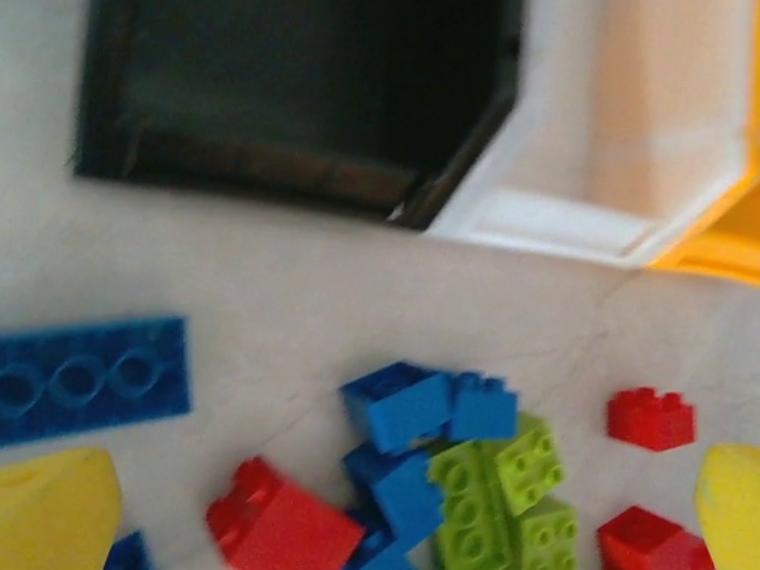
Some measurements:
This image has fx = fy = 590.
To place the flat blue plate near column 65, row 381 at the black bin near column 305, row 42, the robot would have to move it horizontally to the right in the image.
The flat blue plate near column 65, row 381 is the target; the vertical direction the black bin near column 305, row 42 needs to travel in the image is down.
